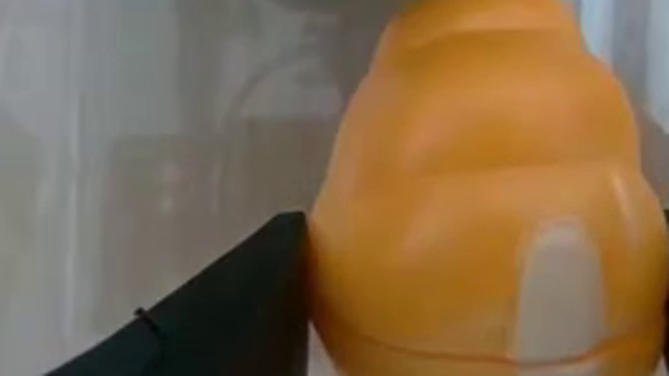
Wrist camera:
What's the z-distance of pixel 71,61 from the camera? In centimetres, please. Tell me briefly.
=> Its depth is about 12.5 centimeters.
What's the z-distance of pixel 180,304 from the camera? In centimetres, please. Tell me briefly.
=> Its depth is about 8.0 centimeters.
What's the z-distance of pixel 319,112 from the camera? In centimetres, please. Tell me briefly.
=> Its depth is about 12.3 centimeters.
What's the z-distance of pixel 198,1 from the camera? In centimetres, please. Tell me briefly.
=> Its depth is about 12.2 centimeters.
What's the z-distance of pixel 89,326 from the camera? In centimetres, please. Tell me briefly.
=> Its depth is about 13.2 centimeters.
